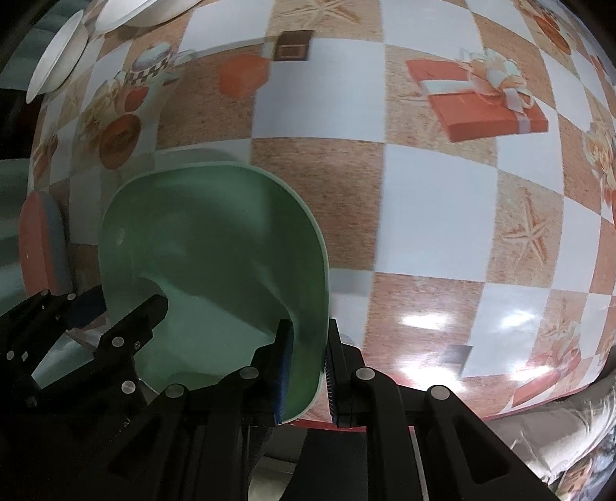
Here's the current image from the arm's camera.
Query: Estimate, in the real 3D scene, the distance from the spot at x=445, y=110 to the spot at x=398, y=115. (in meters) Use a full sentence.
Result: A straight line from the spot at x=445, y=110 to the spot at x=398, y=115 would be 0.032 meters long.
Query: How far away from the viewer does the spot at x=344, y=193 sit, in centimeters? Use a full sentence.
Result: In this image, the depth of the spot at x=344, y=193 is roughly 12.6 centimeters.
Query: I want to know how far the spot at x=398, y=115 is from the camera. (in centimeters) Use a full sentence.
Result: The spot at x=398, y=115 lies at roughly 11.2 centimeters from the camera.
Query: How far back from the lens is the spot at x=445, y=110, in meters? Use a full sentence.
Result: Measured from the camera, the spot at x=445, y=110 is 0.108 meters away.
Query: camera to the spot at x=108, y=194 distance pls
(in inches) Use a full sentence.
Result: The spot at x=108, y=194 appears at a camera distance of 6.1 inches.
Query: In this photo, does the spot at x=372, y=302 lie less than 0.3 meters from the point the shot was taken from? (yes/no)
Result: Yes
